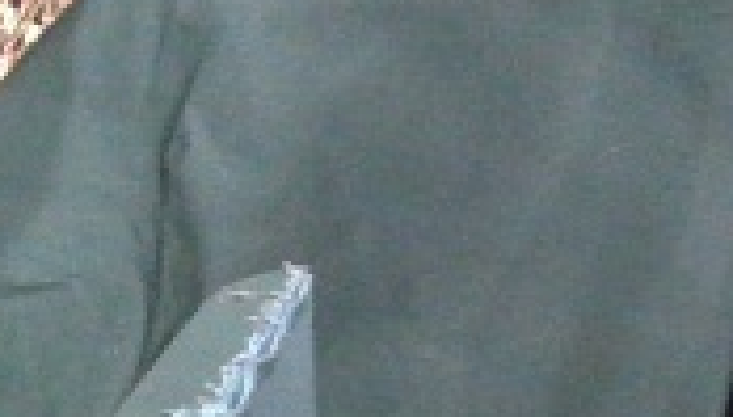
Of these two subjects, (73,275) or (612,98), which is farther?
(73,275)

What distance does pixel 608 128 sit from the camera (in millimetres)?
199

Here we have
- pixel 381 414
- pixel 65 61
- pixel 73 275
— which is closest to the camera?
pixel 381 414

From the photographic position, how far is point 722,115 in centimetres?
20.5

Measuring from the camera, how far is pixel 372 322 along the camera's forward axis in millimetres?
191

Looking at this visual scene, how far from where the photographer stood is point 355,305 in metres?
0.191

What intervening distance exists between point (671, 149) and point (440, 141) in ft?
0.171

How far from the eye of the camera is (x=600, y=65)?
202mm

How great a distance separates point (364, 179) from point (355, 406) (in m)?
0.047

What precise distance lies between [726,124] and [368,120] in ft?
0.270

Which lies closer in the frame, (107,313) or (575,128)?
(575,128)

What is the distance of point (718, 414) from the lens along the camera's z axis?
7.44 inches

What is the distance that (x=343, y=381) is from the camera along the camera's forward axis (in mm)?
188

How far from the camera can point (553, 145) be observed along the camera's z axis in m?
0.197

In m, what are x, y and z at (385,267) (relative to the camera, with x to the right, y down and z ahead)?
(0.004, 0.013, 0.193)

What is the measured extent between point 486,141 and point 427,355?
0.157ft

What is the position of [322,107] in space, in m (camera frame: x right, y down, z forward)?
(-0.009, -0.021, 0.200)

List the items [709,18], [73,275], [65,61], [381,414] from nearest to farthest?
[381,414] → [709,18] → [73,275] → [65,61]

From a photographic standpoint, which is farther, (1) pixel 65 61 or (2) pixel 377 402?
(1) pixel 65 61

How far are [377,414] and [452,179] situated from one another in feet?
0.171

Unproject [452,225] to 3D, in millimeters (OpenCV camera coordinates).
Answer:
(19, 4, 195)

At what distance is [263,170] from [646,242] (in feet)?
0.274

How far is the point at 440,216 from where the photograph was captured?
195 millimetres
